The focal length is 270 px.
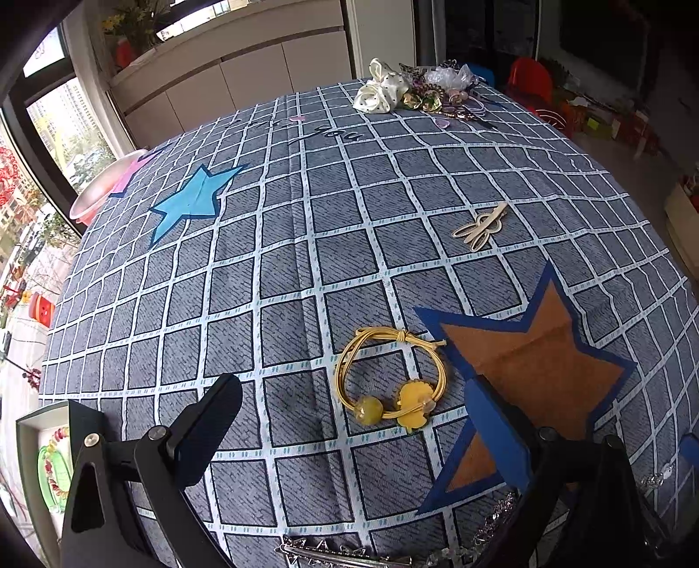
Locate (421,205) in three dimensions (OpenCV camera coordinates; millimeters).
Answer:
(49, -67, 182)

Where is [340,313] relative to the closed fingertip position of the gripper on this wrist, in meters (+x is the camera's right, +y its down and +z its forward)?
(-0.007, -0.027, 0.016)

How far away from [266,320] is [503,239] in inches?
6.37

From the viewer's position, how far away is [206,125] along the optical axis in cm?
37.3

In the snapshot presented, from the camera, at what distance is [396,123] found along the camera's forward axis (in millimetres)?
259

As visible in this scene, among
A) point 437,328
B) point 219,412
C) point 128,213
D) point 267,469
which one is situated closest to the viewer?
point 219,412

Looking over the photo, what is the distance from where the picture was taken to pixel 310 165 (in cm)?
22.4

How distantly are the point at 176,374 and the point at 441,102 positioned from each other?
1.344 ft

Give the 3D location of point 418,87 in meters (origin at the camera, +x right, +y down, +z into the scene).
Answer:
(0.092, -0.296, 0.284)

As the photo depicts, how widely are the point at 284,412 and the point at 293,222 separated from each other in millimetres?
131

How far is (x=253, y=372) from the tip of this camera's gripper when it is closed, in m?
0.053

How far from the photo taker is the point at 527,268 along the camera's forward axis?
0.147 m

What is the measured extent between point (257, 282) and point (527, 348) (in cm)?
16.4

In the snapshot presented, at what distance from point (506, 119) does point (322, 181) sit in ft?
0.967

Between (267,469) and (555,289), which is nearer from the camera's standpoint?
(267,469)

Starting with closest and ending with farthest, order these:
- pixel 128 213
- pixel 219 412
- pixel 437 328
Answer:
pixel 219 412, pixel 437 328, pixel 128 213

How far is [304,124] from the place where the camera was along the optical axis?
0.282 meters

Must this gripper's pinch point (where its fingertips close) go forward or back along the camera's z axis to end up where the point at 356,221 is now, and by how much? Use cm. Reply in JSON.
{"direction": "forward", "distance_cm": 5.1}

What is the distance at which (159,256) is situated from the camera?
0.189 metres

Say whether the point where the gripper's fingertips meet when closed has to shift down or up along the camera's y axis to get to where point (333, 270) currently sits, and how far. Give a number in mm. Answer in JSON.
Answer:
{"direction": "up", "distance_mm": 52}

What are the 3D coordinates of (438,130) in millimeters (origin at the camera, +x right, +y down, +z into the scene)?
(94, -185, 244)

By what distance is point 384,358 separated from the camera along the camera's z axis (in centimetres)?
13.1

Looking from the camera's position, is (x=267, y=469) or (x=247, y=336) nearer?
(x=267, y=469)

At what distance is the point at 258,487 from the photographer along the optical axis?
0.337 ft

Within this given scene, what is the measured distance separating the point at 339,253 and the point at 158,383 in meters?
0.147

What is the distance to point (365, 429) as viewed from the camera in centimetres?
11.5

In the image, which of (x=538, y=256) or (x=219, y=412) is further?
(x=538, y=256)
